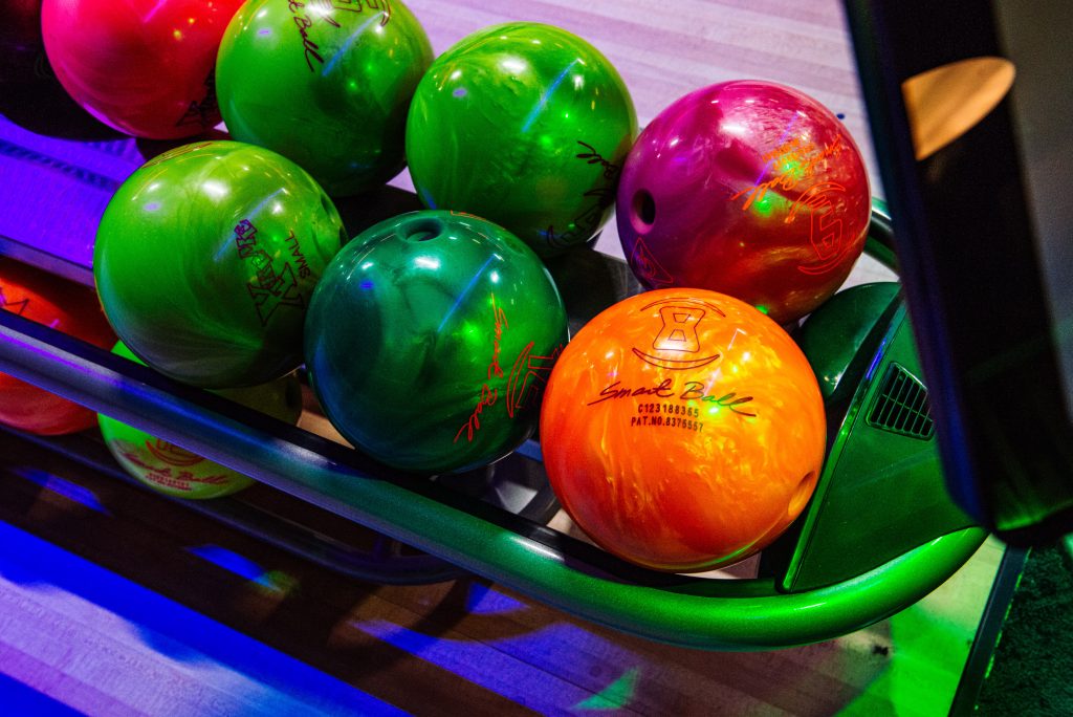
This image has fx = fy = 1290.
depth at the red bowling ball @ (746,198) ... 42.1 inches
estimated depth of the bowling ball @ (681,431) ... 37.4 inches
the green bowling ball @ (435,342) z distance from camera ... 40.0 inches
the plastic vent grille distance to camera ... 42.3 inches
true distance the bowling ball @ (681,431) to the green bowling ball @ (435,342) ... 8.3 inches
